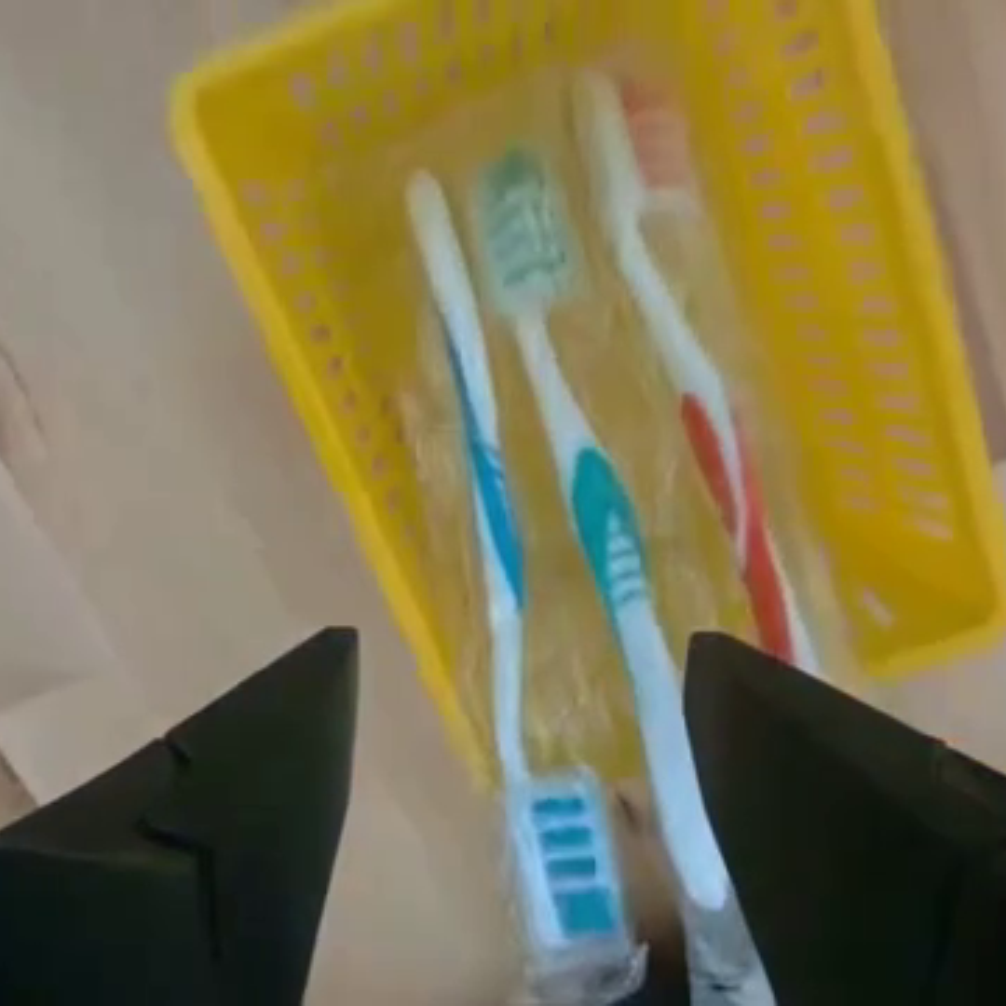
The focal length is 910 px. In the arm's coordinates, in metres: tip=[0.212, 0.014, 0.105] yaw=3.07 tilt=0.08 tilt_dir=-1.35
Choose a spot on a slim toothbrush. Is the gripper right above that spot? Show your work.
Slim toothbrush: at (638, 149)
Going straight down, the gripper lands at: (517, 497)
Gap right in the picture ≈ 0.024 m
Gap up in the picture ≈ 0.066 m
Picture right, in the arm's axes = (cos(yaw), sin(yaw)) = (cos(3.07), sin(3.07)) = (-0.997, 0.072)
Picture up, in the arm's axes = (-sin(yaw), cos(yaw)) = (-0.072, -0.997)
Move = gap right · picture right + gap up · picture up = 0.024 · (-0.997, 0.072) + 0.066 · (-0.072, -0.997) = (-0.029, -0.064) m
Goal = tip + move = (0.212, 0.014) + (-0.029, -0.064) = (0.183, -0.050) m
Length of the move = √((-0.029)² + (-0.064)²) = 0.070 m
Lined up (within 0.02 m)? 0.070 ≥ 0.02, so no
